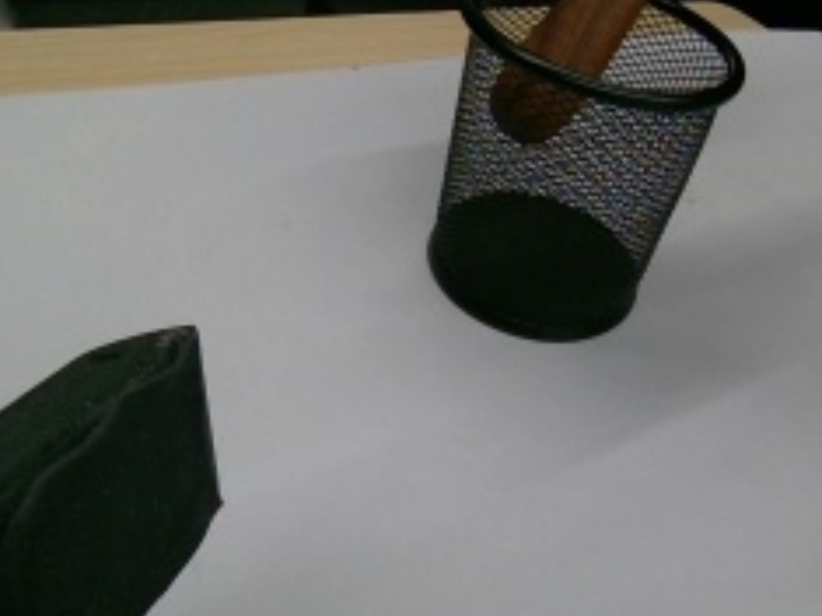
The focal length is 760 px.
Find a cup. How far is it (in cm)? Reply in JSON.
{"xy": [557, 204], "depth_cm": 23.5}
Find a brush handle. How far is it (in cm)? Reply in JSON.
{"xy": [575, 36], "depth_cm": 24.4}
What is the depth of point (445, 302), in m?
0.272
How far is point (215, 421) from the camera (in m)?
0.214
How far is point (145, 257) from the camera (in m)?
0.252
